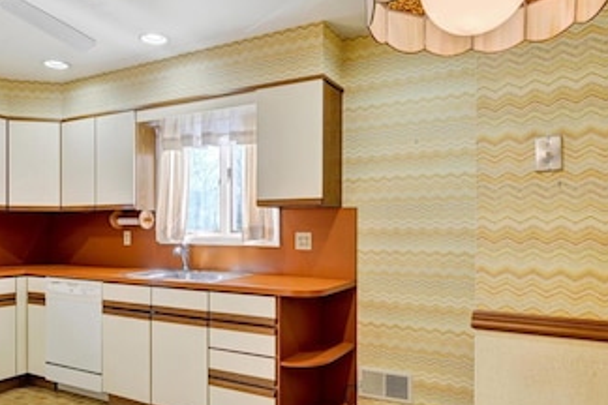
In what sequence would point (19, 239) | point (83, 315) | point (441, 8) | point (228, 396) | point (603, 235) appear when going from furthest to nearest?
1. point (19, 239)
2. point (83, 315)
3. point (228, 396)
4. point (603, 235)
5. point (441, 8)

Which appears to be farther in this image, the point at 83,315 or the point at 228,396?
the point at 83,315

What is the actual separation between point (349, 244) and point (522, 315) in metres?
1.55

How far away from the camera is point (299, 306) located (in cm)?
291

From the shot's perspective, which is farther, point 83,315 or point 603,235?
point 83,315

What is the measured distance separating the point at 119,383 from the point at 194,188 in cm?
150

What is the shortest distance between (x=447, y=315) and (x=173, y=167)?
7.38 feet

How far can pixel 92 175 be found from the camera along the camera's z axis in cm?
390

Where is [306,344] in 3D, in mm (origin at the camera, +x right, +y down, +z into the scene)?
(2, 899, 3034)

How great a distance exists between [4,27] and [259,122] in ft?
5.47

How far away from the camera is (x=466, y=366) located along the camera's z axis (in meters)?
2.88

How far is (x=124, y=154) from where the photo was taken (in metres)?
3.76

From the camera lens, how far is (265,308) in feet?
8.96

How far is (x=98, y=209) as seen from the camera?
3.91 metres

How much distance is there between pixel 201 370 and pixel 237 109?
1.77m

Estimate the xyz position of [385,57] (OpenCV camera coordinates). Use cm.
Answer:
(49, -90, 317)

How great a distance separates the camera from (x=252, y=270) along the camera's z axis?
349cm

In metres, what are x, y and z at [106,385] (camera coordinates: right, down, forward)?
(-1.39, 1.28, 3.24)

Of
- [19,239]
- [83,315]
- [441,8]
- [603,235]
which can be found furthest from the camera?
[19,239]

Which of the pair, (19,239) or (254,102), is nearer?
(254,102)

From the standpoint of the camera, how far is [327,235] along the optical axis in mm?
3279

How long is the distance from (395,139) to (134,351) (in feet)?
7.17

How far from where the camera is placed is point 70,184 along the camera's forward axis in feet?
13.1
